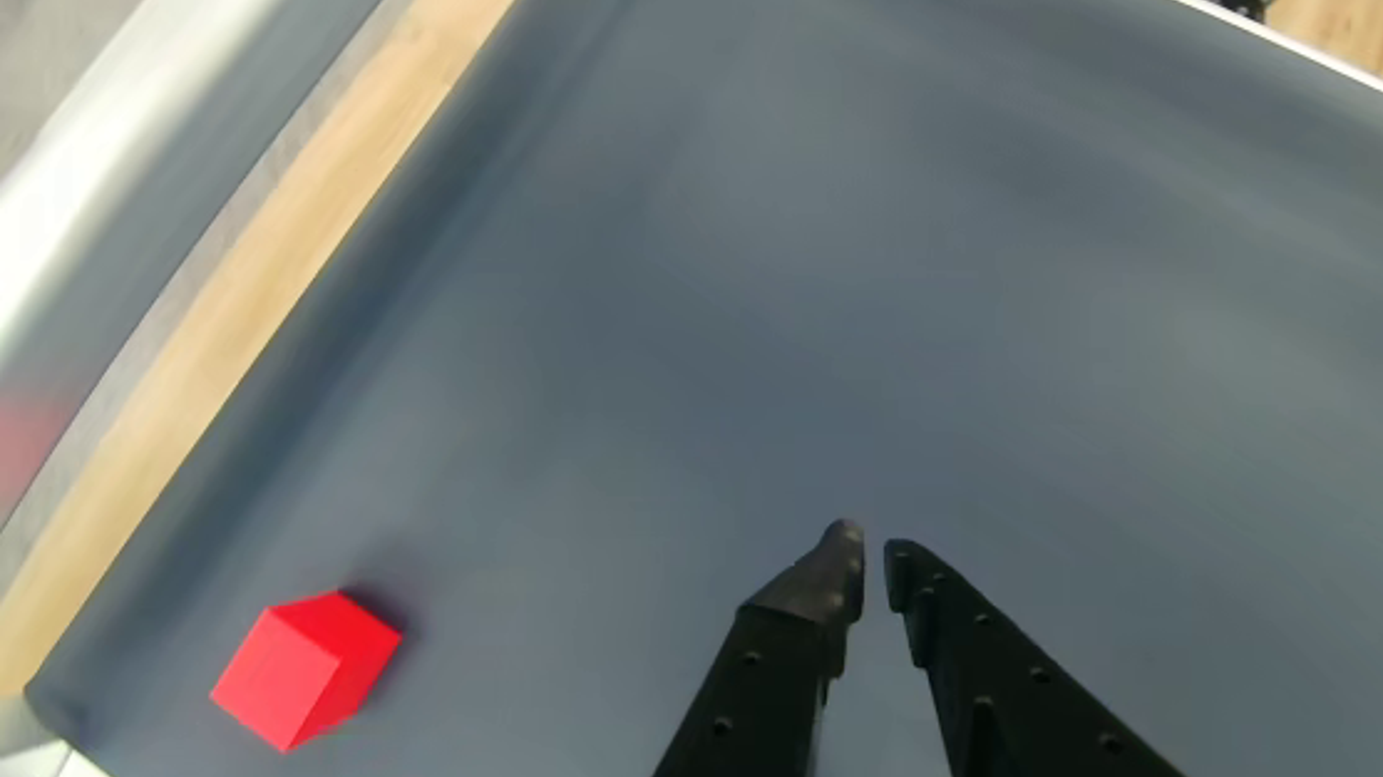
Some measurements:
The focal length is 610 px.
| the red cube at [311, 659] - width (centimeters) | 4.1 |
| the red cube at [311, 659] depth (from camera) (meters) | 0.181 |
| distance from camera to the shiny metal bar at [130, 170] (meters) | 0.149 |
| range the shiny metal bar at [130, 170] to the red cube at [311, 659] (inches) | 5.6 |
